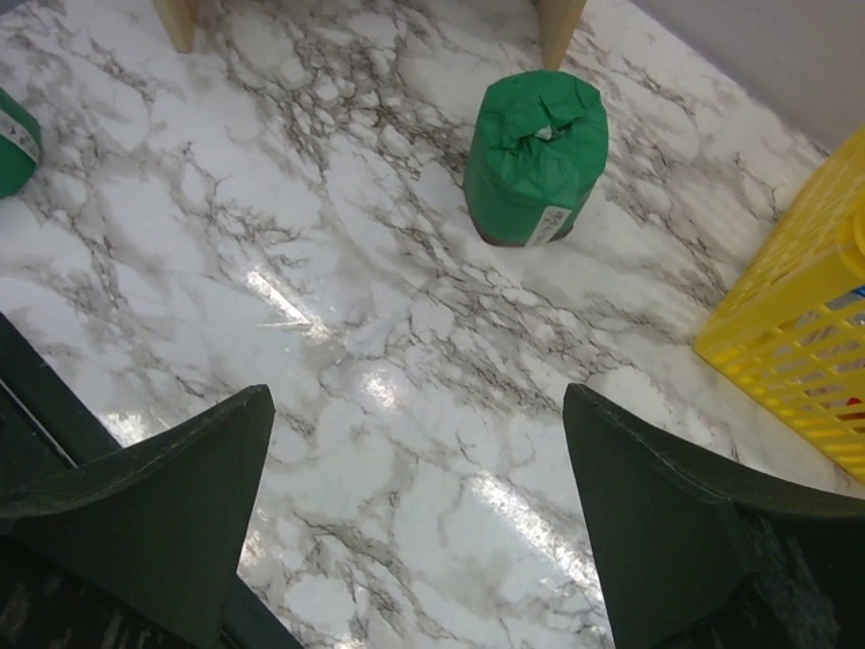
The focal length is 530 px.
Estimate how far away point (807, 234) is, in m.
0.376
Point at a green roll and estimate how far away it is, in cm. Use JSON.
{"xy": [542, 141], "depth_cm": 39.5}
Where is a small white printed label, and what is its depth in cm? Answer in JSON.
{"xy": [554, 217], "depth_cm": 42.0}
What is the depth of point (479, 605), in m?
0.413
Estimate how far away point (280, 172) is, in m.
0.509
